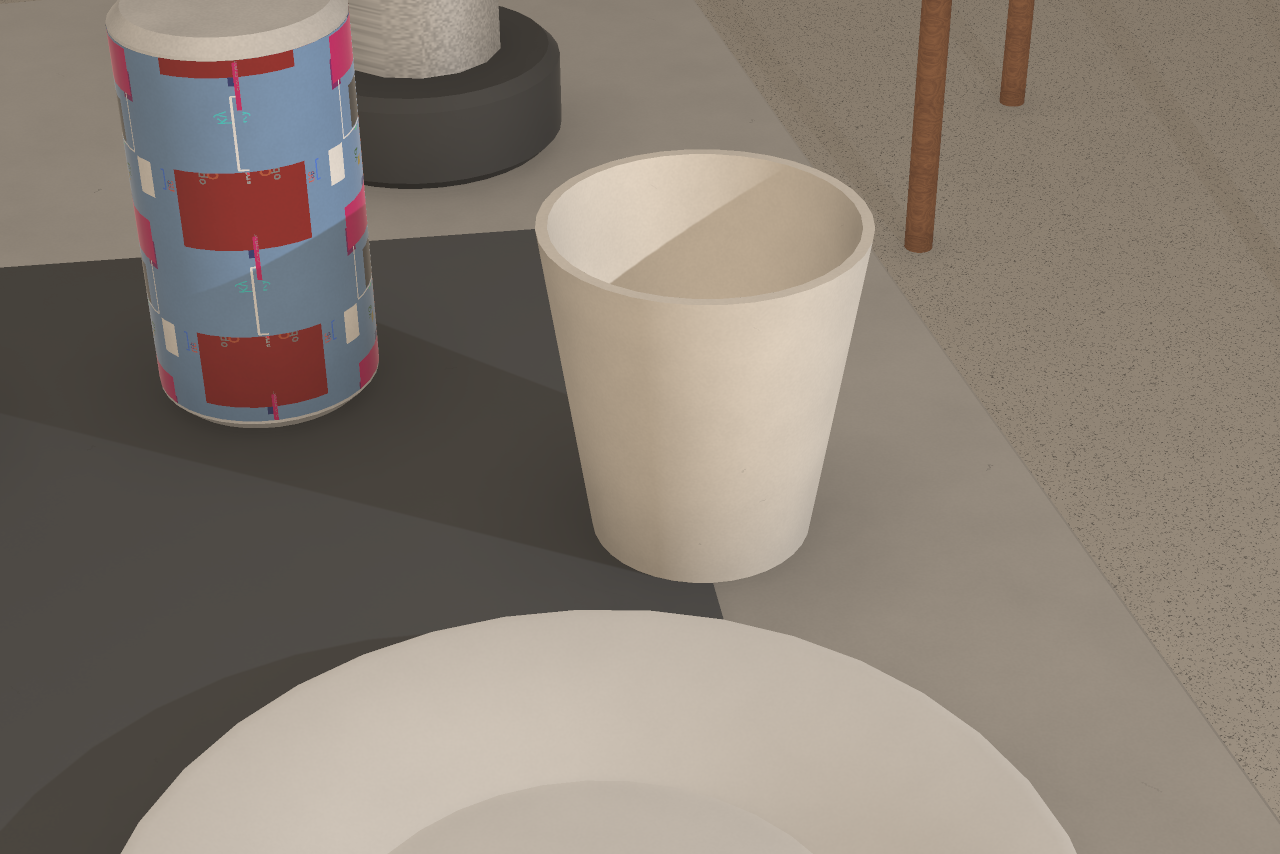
(1) How wide is the cup, so I know how far to open the claw?
Solution: ~7.3 cm
(2) Check the length of the cup.
Solution: ~11.4 cm
(3) Depth of the can from the viewer?
Solution: ~56.4 cm
(4) Please tell me the depth of the cup as seen from the camera.
Solution: ~49.7 cm
(5) Determine the distance from the cup located at (x=703, y=376) to the can located at (x=248, y=203).
Solution: ~14.8 cm
